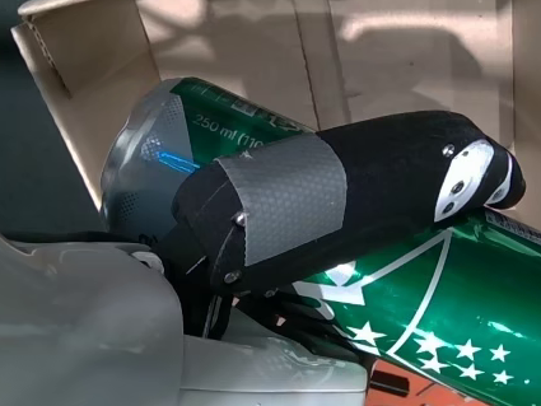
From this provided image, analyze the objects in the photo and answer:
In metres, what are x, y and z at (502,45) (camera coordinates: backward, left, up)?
(-0.261, -0.127, 0.086)

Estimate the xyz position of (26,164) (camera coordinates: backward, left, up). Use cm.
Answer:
(-38.5, 18.2, 2.9)

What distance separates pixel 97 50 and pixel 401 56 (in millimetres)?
163

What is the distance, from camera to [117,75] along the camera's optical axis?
273 millimetres

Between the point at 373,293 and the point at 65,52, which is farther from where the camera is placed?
the point at 65,52

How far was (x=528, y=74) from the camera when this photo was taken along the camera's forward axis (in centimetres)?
23.9

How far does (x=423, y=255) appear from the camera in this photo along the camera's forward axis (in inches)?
4.36

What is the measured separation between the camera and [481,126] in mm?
293

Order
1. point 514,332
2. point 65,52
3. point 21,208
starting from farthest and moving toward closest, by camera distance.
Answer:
point 21,208
point 65,52
point 514,332

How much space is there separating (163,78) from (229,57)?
0.154ft

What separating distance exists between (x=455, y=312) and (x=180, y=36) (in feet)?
0.799

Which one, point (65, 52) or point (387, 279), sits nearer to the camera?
point (387, 279)

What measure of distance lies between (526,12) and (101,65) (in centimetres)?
21.2

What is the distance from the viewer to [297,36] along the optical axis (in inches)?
11.12

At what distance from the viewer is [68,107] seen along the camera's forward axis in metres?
0.233

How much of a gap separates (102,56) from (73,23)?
27mm

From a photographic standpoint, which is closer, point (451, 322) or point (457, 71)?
point (451, 322)

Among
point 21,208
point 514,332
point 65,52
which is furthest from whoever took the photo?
point 21,208

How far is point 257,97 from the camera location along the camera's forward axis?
0.312 meters

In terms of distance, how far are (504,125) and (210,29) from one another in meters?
0.184

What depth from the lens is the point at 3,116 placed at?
0.362 meters

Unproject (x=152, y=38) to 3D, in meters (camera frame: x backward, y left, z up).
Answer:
(-0.301, 0.071, 0.099)

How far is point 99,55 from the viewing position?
25.6 cm
